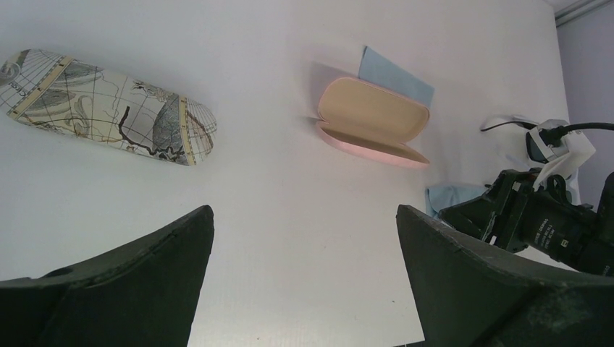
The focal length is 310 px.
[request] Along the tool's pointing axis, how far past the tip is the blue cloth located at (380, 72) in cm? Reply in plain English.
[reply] The forward offset of the blue cloth located at (380, 72) from the gripper's fingertips along the tool axis is 31.3cm.
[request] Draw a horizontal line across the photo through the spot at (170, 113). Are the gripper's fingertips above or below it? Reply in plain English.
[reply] The gripper's fingertips appear below the spot at (170, 113) in the photo.
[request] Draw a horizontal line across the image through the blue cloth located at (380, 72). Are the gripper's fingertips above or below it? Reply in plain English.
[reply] The gripper's fingertips appear below the blue cloth located at (380, 72) in the image.
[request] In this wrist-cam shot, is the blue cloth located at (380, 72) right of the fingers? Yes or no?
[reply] Yes.
